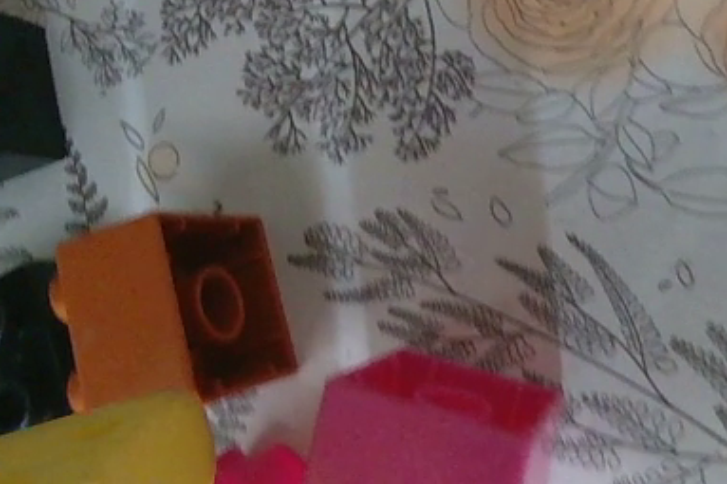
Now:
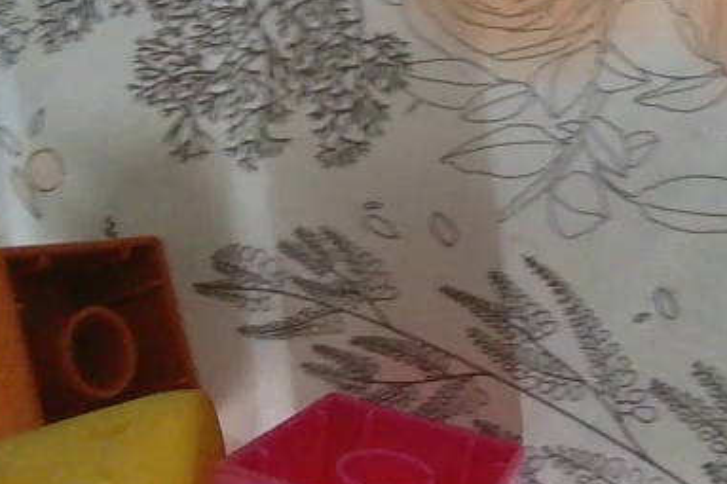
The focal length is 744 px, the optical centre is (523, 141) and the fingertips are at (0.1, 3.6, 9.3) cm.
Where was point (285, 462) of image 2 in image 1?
[375, 385]
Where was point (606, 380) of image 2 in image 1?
[633, 337]
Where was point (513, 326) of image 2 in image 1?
[557, 291]
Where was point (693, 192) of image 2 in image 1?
[707, 181]
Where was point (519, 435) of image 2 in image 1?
[559, 383]
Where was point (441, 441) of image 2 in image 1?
[494, 386]
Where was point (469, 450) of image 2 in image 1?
[518, 394]
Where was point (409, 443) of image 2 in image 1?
[468, 384]
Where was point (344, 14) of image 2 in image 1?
[419, 34]
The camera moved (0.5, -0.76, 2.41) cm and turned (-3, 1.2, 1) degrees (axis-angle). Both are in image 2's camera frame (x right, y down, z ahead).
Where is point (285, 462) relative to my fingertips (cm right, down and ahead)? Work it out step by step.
In image 1: (375, 385)
Lens distortion: small
Without the rotation = (375, 385) rotated by (3, -1.2, -1) degrees = (365, 346)
Parallax in y = 346 − 462 = -116 px
Pixels from centre = 346 − 141 = 205 px
Depth = (focal length × move down − pixels from centre × move ahead) / parallax = (744 × (-0.76) − 205 × 2.41) / (-116) = (-565.44 − 494.05) / (-116) = -1059.49 / (-116) = 9.1 cm
Right of the camera = (x − centre x) × depth / focal length = (285 − 523) × 9.1 / 744 = -2.9 cm
Down from the camera = (y − centre y) × depth / focal length = (462 − 141) × 9.1 / 744 = 3.9 cm
Offset = (right, down, depth) − fingertips = (-2.9, 3.9, 9.1) − (0.1, 3.6, 9.3) = (-3.0, 0.3, -0.2) cm
Would closing now pinch that exact spot? maybe
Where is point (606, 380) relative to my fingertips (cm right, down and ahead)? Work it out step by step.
In image 1: (633, 337)
Lens distortion: small
Without the rotation = (633, 337) rotated by (3, -1.2, -1) degrees = (619, 294)
Parallax in y = 294 − 380 = -86 px
Pixels from centre = 294 − 141 = 153 px
Depth = (focal length × move down − pixels from centre × move ahead) / parallax = (744 × (-0.76) − 153 × 2.41) / (-86) = (-565.44 − 368.73) / (-86) = -934.17 / (-86) = 10.9 cm
Right of the camera = (x − centre x) × depth / focal length = (606 − 523) × 10.9 / 744 = 1.2 cm
Down from the camera = (y − centre y) × depth / focal length = (380 − 141) × 10.9 / 744 = 3.5 cm
Offset = (right, down, depth) − fingertips = (1.2, 3.5, 10.9) − (0.1, 3.6, 9.3) = (1.1, -0.1, 1.6) cm
Would closing now pinch that exact spot? maybe
